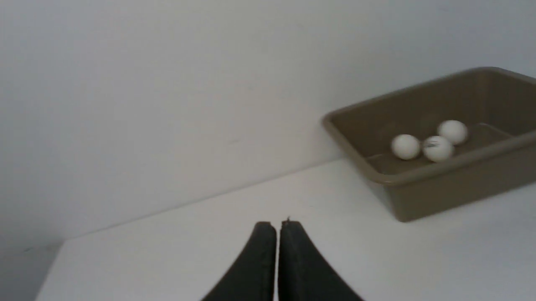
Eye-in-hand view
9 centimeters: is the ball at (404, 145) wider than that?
no

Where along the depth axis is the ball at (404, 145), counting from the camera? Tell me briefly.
From the viewpoint of this photo, the ball at (404, 145) is 58.4 centimeters away.

